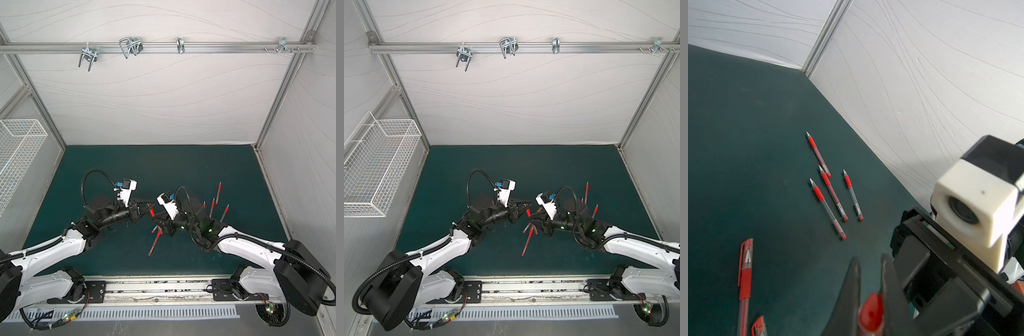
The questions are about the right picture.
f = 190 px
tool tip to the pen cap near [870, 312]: 2 centimeters
